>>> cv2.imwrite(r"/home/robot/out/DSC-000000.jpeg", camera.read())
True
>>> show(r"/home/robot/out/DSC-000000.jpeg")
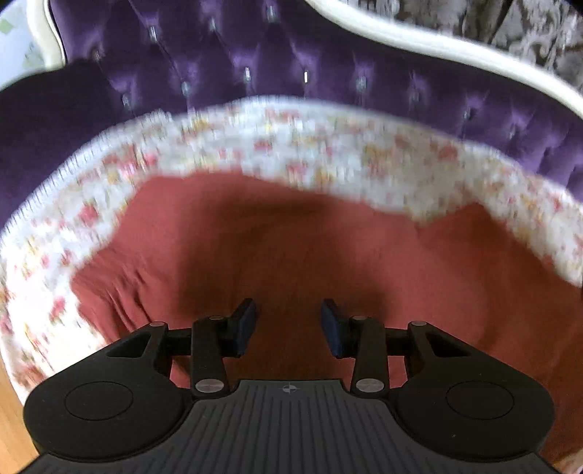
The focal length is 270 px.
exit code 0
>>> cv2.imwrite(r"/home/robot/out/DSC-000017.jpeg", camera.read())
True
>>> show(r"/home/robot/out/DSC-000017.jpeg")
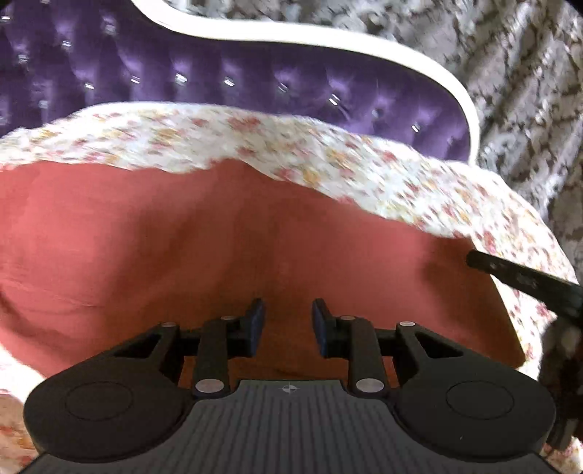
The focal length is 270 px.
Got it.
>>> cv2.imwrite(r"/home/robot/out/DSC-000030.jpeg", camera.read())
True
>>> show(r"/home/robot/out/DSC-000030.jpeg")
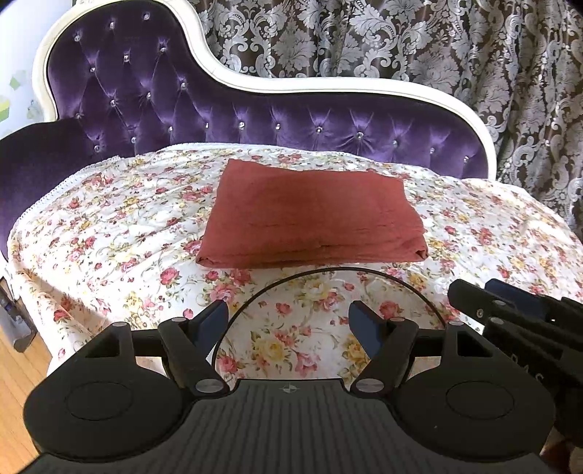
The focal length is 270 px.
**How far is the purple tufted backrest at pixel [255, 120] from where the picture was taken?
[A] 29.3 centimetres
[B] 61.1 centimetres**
[B]

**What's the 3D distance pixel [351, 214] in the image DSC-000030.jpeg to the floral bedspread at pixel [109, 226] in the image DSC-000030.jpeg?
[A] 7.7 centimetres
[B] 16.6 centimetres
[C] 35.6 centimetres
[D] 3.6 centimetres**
[C]

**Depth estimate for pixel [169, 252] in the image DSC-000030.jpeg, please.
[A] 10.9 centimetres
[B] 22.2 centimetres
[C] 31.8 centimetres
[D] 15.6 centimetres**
[C]

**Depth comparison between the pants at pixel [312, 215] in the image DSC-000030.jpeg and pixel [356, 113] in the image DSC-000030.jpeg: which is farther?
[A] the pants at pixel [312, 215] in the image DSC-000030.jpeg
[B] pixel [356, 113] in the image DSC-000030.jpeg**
[B]

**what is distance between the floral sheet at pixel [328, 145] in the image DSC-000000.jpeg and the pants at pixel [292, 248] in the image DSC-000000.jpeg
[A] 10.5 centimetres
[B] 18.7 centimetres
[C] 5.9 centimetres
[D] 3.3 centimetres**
[B]

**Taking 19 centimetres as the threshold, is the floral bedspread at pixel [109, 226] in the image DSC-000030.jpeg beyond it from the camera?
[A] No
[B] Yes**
[B]

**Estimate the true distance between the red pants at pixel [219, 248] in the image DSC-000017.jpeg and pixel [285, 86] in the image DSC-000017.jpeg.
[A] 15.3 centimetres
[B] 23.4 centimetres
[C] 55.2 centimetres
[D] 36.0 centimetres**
[D]

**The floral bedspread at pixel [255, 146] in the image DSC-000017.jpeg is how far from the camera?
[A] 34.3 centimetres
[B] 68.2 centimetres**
[A]

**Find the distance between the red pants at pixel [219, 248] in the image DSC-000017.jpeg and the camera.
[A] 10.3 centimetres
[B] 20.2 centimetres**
[B]

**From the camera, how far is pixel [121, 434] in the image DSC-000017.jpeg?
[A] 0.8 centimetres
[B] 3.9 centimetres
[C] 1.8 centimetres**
[B]

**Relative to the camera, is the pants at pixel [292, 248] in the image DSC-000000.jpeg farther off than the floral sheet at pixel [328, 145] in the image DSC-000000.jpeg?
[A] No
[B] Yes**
[A]

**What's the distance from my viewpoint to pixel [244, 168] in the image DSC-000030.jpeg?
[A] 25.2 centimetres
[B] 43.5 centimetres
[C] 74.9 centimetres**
[B]

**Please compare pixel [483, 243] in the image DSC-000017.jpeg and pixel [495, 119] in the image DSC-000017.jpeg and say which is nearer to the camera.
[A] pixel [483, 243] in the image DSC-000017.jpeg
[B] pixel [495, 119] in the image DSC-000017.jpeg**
[A]

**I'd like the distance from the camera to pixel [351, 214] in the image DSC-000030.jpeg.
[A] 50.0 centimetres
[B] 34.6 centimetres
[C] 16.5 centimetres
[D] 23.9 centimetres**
[B]

